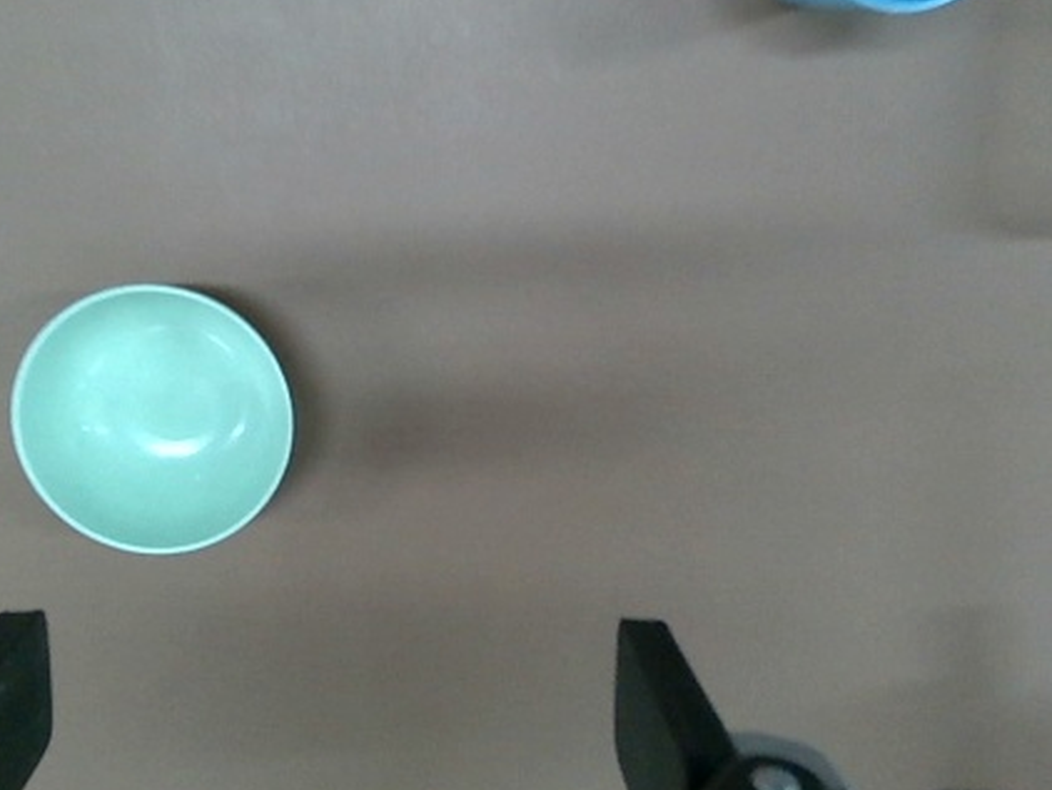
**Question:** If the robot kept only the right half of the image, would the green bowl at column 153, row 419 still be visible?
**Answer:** no

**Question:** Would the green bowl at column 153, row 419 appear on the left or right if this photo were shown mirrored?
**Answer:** right

